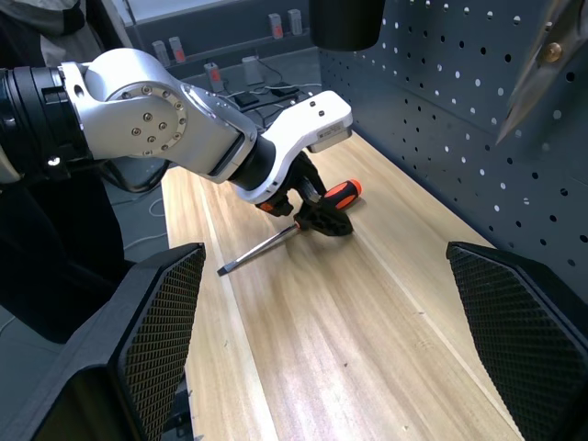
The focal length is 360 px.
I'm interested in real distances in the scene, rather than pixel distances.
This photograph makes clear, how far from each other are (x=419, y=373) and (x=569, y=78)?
230mm

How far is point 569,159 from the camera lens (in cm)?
25.4

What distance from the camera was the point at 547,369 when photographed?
0.065m

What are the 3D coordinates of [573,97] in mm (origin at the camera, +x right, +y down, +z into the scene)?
(181, -79, 231)

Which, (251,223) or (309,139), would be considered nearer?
(309,139)

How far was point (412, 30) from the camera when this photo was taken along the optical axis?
36.9cm

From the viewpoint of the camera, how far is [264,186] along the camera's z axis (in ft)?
1.081

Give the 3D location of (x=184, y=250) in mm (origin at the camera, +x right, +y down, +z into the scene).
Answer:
(-28, 8, 95)

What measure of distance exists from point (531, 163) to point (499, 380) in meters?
0.268

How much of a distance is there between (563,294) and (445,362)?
0.246m

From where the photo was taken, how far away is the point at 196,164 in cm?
29.5

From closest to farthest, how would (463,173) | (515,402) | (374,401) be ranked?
(515,402)
(374,401)
(463,173)

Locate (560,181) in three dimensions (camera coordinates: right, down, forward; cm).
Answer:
(20.0, -2.9, 26.8)

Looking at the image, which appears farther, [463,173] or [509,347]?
[463,173]

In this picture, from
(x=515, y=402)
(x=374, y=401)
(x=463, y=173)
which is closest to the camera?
(x=515, y=402)

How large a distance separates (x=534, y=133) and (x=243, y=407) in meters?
0.309

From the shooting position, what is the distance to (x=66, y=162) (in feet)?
0.774

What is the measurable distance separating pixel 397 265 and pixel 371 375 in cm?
11.6

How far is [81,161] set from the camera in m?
0.243

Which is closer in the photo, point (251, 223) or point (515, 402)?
point (515, 402)

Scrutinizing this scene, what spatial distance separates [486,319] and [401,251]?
11.64 inches

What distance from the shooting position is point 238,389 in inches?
11.61

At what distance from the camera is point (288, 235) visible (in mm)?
425
